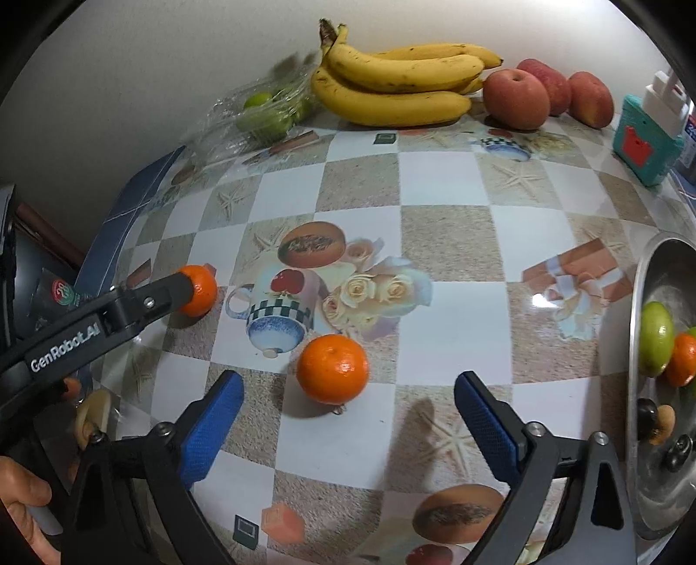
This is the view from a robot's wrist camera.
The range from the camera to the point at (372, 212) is 19 cm.
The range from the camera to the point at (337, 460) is 13 cm.
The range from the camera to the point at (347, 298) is 17 cm.
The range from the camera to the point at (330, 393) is 12 cm.
